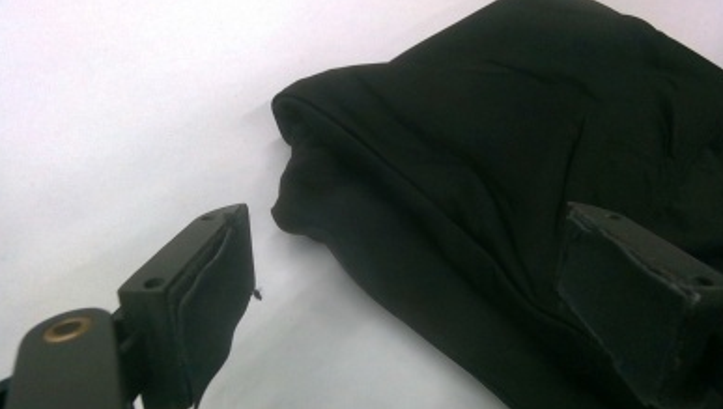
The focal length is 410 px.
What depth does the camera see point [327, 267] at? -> 15.2 cm.
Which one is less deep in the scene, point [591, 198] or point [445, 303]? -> Point [445, 303].
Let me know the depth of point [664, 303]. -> 6.6 cm.
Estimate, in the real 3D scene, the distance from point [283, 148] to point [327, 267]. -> 5.6 cm.
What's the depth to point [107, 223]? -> 15.0 cm.
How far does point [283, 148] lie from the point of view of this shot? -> 17.4 cm.
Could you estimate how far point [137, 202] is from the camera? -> 15.5 cm.
